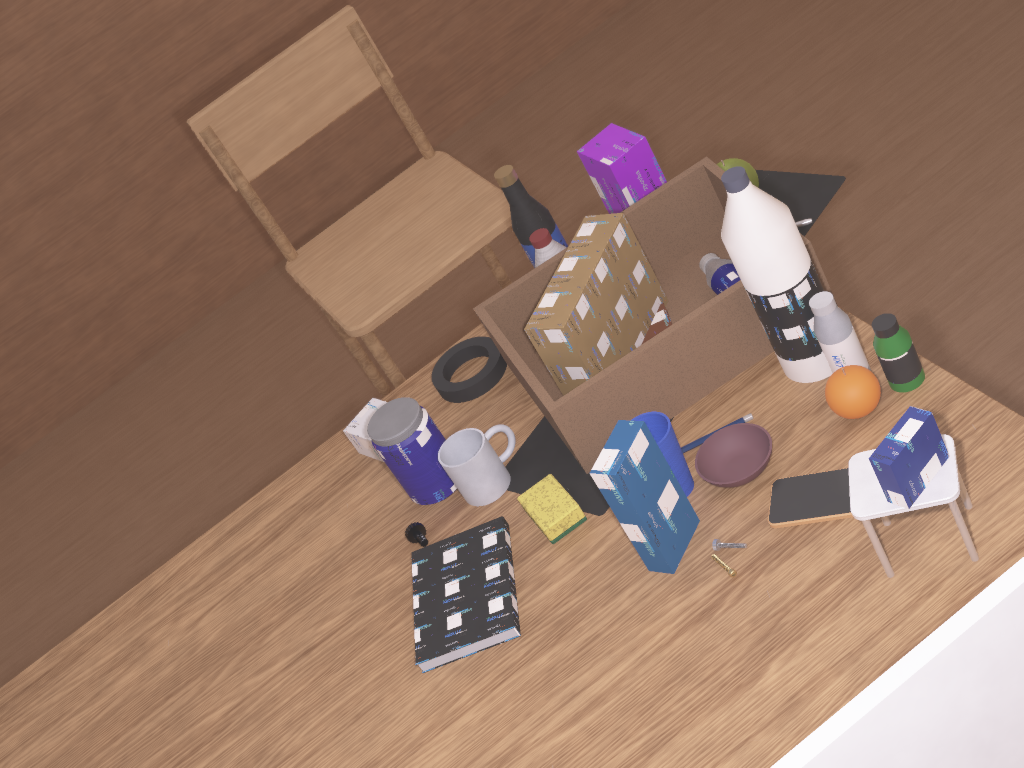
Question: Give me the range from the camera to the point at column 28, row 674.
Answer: 2.32m

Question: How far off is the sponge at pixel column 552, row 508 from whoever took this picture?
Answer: 2.03m

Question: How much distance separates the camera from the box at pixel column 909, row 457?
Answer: 1.64m

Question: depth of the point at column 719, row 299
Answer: 2.03m

